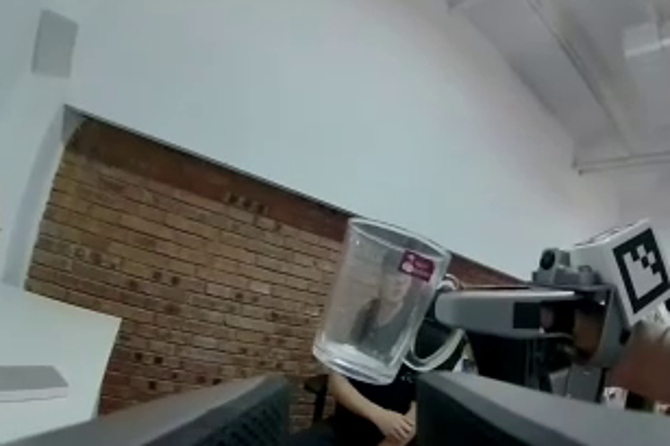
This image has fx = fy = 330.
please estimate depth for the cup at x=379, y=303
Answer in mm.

Roughly 208 millimeters.

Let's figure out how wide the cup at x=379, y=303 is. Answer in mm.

Roughly 64 millimeters.

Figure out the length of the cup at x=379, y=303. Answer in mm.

Roughly 104 millimeters.

